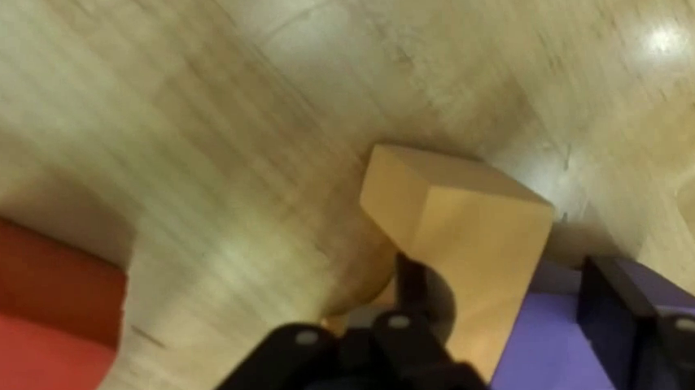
Please tell me the depth of the orange arch block at (485, 235) as seen from the camera. [centimetres]
14.1 cm.
Ranking pixel (675, 99) and pixel (628, 370) by distance from the camera, which comes out farther?
Pixel (675, 99).
Tell me how far into the scene the purple arch block at (554, 357) sits, measured from the camera. [centimetres]
16.3 cm.
Please compute the straight-line distance between the purple arch block at (554, 357) and the red block at (2, 388). [centimetres]
13.3 cm.
Depth to pixel (10, 88), please. [centimetres]
14.0 cm.
i need the depth for the red block at (2, 388)
[centimetres]
12.4 cm.
If you measured straight from pixel (492, 40) to the orange arch block at (485, 235) with a ruler, what would you get? [centimetres]
5.8 cm.
